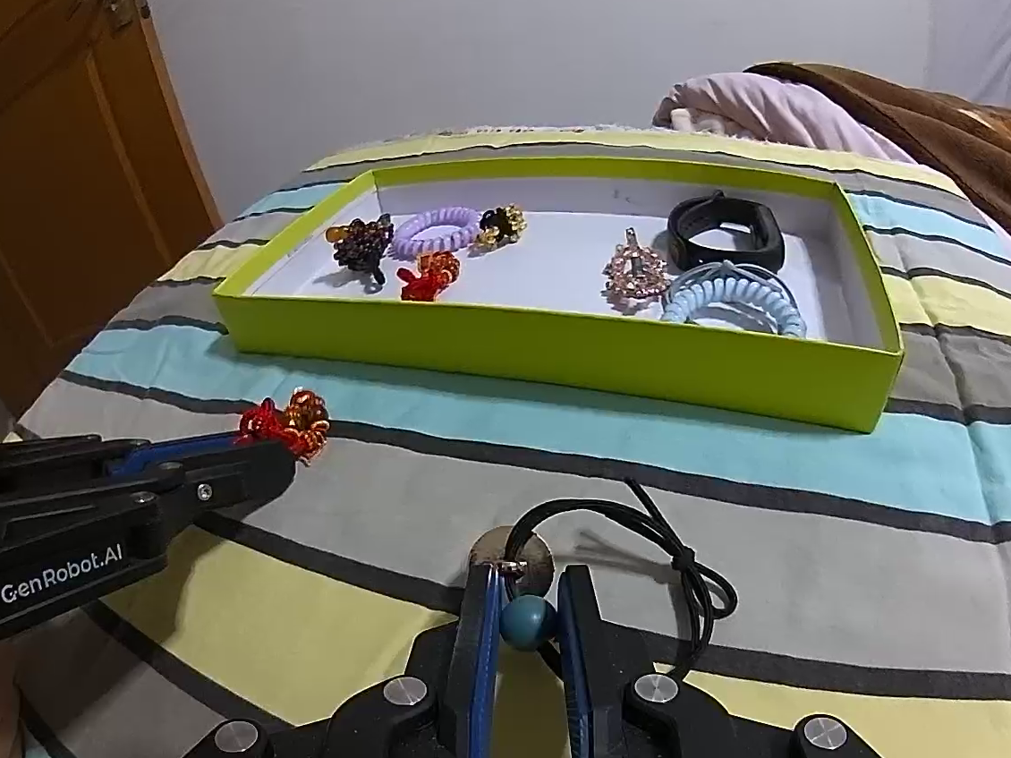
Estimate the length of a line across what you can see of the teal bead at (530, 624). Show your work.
Physical size ≈ 1.2 cm
Endpoints: (508, 602), (546, 640)
Apparent size = √((546 − 508)² + (640 − 602)²) = 54 px
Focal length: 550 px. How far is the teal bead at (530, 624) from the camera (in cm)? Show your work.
Depth = focal length × physical size ÷ apparent size = 550 × 1.2 ÷ 54 = 12.2 cm
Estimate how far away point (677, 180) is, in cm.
25.9
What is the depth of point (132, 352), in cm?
26.7
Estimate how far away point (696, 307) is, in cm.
19.9
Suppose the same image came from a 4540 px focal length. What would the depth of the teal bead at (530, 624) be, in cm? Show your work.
Depth = focal length × physical size ÷ apparent size = 4540 × 1.2 ÷ 54 = 100.9 cm
